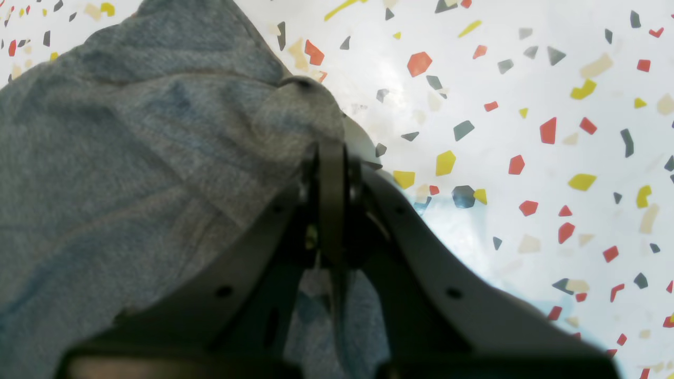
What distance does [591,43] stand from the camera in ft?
0.50

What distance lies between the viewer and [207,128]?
0.16 m

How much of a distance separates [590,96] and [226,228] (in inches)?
8.42

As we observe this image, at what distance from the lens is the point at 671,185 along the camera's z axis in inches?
6.04

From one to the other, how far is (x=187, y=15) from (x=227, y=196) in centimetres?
10.5

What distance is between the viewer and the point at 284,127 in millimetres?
151

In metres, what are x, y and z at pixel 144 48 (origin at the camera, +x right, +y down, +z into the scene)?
(-0.111, -0.081, 0.164)

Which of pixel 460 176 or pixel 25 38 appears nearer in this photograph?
pixel 460 176

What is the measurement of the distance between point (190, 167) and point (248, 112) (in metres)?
0.05

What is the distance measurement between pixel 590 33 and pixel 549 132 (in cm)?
5.5

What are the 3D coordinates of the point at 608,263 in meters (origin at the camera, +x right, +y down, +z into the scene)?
(0.153, 0.042, 0.161)

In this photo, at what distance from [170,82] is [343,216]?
13.5 cm

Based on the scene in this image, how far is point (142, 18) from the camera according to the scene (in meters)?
0.16

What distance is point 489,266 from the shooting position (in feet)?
0.56

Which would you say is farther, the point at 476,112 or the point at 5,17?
the point at 5,17

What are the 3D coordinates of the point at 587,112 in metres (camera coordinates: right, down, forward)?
(0.137, -0.042, 0.156)

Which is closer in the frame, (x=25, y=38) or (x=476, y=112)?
(x=476, y=112)

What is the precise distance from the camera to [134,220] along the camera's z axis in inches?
6.74

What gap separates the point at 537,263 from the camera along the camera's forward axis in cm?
16.7

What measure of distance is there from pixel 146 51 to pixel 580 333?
0.30m

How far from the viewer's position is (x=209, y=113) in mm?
159
